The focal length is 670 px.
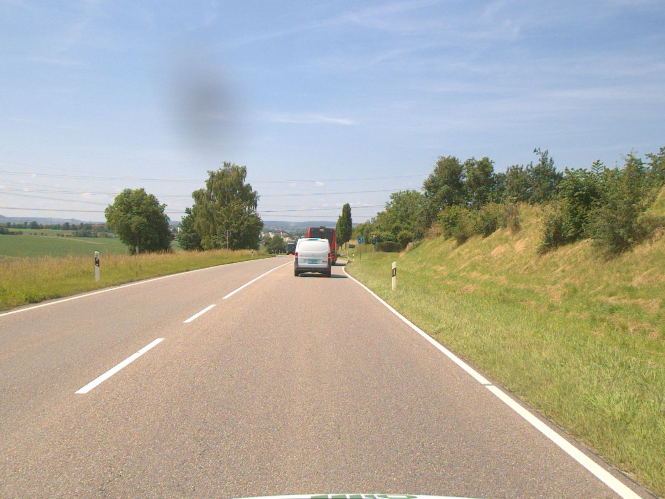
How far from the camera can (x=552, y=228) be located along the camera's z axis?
24375 mm

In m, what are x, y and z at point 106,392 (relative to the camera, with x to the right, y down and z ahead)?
(-2.30, 1.38, 6.82)

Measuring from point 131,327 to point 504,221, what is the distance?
26309mm

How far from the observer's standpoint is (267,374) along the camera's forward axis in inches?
313

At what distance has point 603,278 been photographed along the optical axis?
59.3ft

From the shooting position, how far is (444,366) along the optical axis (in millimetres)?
8698

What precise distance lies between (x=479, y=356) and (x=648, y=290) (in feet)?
25.8

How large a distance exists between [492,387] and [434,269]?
28.1 m

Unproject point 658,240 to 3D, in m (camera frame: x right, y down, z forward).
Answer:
(8.79, -0.21, 18.11)

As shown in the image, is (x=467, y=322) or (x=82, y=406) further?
(x=467, y=322)

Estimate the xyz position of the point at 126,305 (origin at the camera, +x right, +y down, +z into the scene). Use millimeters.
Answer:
(-4855, 1261, 15750)

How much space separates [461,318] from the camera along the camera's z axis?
41.4ft

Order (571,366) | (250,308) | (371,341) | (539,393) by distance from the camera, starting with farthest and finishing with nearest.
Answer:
(250,308) > (371,341) > (571,366) > (539,393)

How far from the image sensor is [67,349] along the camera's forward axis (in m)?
9.44

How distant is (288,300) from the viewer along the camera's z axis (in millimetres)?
18812

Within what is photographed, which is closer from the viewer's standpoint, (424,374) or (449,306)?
(424,374)

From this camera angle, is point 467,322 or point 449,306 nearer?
point 467,322

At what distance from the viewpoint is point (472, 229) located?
39022mm

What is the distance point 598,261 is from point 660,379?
13.4 meters

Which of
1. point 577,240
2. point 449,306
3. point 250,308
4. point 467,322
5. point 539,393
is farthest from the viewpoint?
point 577,240

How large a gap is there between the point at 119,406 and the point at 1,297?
10.5 metres

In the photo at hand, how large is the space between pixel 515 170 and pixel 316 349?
72.2 metres

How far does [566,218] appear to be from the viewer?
24.4 m
